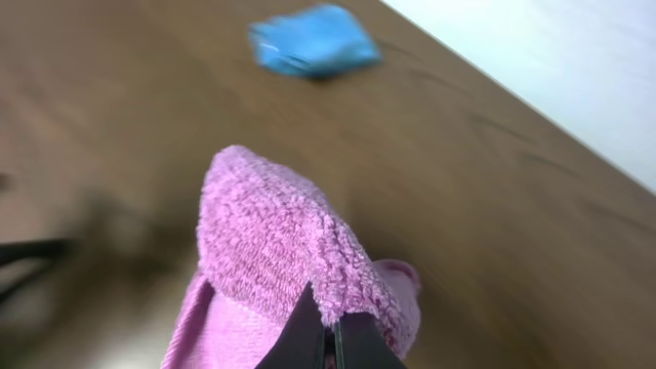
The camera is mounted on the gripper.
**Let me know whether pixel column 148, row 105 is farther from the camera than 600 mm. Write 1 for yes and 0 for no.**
0

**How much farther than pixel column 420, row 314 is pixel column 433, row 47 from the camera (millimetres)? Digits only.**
216

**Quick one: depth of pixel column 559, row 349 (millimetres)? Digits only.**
358

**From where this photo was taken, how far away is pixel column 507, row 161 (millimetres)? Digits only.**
473

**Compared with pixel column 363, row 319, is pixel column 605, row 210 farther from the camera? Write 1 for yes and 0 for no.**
1

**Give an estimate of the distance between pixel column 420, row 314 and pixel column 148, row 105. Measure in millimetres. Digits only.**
429

